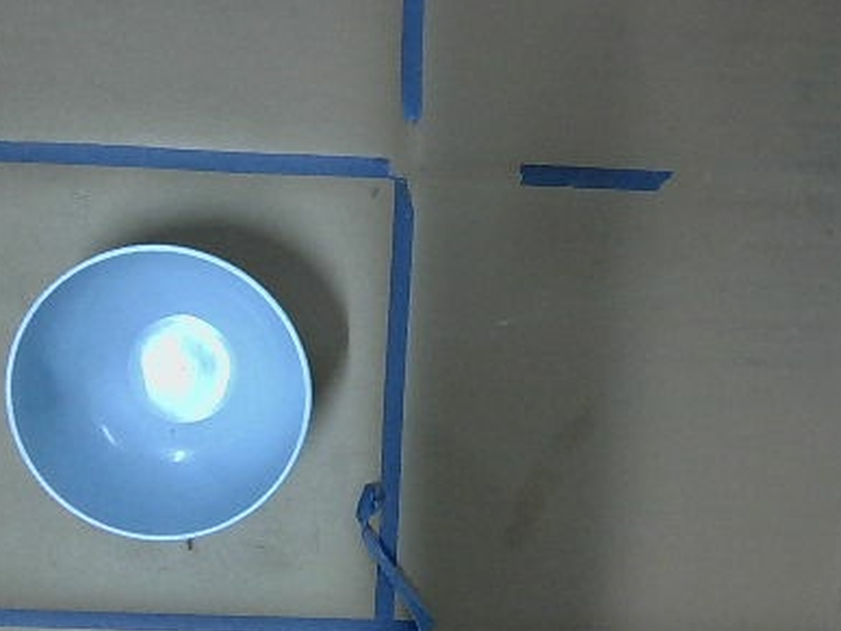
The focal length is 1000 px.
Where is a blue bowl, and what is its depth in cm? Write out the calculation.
Location: (159, 391)
Endpoints: (7, 392), (311, 392)
Span in pixels = 311 - 7 = 304 px
Real span ≈ 13.6 cm
Distance = focal length · real span / span in pixels = 1000 · 13.6 / 304 = 44.7 cm
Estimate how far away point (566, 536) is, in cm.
51.5
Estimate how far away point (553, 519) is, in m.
0.51
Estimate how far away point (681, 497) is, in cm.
51.3
